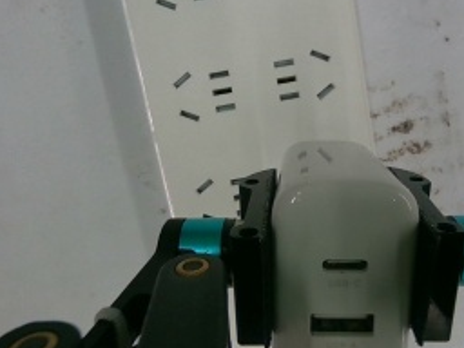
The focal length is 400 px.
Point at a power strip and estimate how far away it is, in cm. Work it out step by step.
Position in the image: (241, 71)
Edges: (143, 93), (360, 65)
Apparent span = sqrt((360 - 143)^2 + (93 - 65)^2) = 219 px
Actual span ≈ 8.4 cm
Depth = focal length * actual span / apparent span = 400 * 8.4 / 219 = 15.3 cm
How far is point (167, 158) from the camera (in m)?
0.155
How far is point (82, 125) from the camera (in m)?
0.178
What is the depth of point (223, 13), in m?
0.146
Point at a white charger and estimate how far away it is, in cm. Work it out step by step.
Position in the image: (341, 280)
Edges: (273, 267), (409, 269)
Apparent span = sqrt((409 - 273)^2 + (269 - 267)^2) = 136 px
Actual span ≈ 2.8 cm
Depth = focal length * actual span / apparent span = 400 * 2.8 / 136 = 8.2 cm
